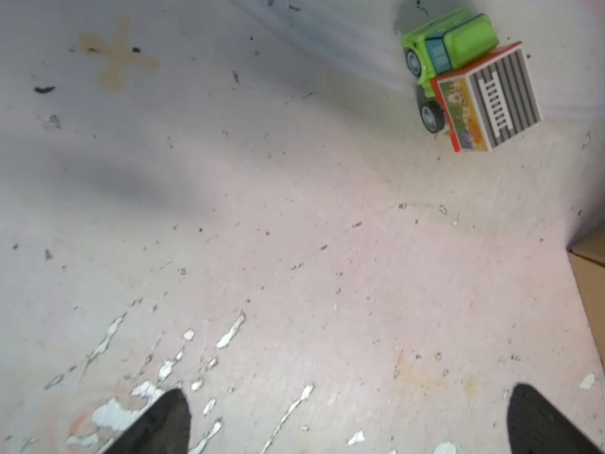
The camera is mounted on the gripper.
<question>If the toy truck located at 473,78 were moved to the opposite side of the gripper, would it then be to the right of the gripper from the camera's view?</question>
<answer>No.</answer>
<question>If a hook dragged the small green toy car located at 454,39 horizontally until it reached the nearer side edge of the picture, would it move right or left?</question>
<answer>Right.</answer>
